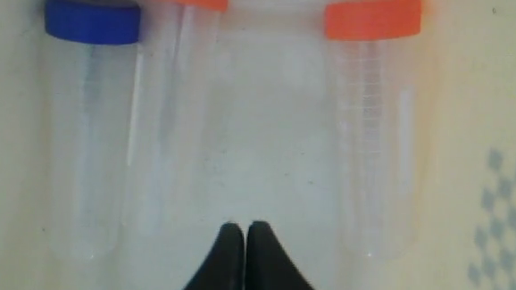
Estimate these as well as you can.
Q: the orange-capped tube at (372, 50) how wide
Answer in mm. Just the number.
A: 30
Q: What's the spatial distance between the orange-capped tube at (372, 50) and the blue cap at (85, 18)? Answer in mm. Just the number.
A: 109
